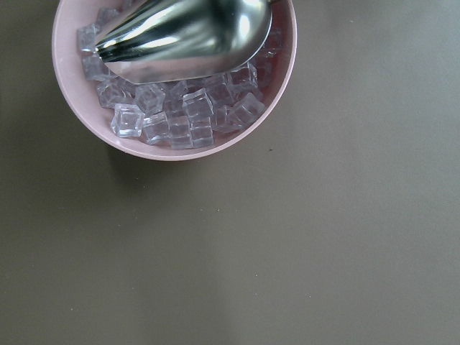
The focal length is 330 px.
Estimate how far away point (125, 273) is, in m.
0.35
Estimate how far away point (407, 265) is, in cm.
33.6
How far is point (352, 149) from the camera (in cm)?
34.6
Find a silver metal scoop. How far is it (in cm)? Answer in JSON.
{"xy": [163, 39], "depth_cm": 25.9}
